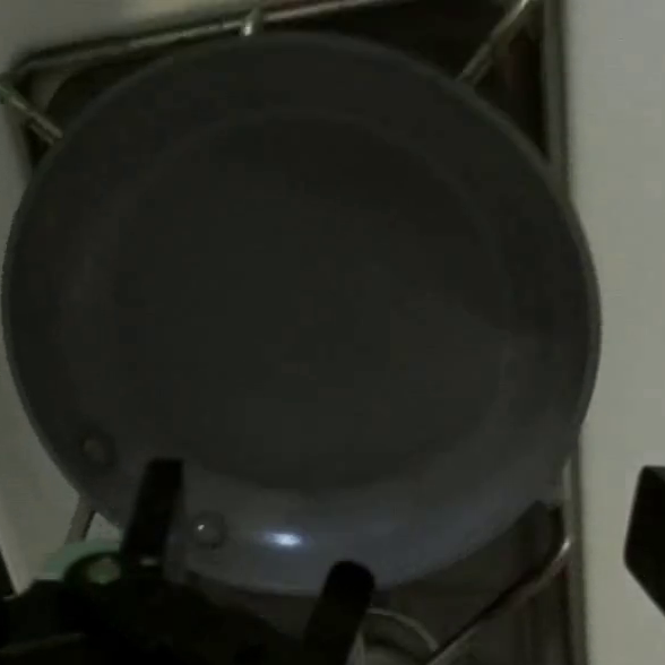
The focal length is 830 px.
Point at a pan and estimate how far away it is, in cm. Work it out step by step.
Location: (303, 286)
Opposite edges: (6, 336), (595, 287)
Apparent span = √((595 - 6)² + (336 - 287)²) = 591 px
Real span ≈ 20.3 cm
Distance from the camera = focal length · real span / apparent span = 830 · 20.3 / 591 = 28.5 cm
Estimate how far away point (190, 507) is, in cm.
34.1
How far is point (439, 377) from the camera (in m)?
0.318
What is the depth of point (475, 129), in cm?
25.1
